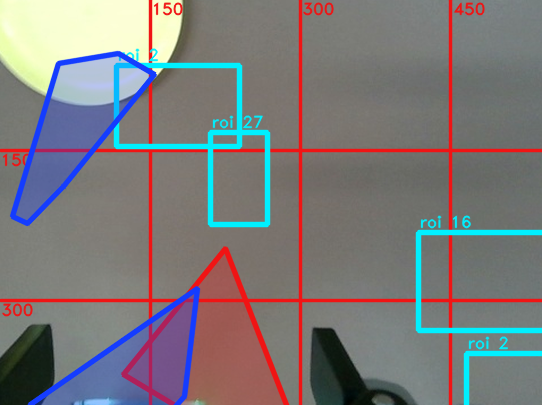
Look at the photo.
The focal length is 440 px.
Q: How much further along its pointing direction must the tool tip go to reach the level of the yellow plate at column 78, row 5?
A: About 10.6 in, forward only.
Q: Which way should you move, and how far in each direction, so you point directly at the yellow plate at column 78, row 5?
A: About 4.5 in left and 7.6 in up.
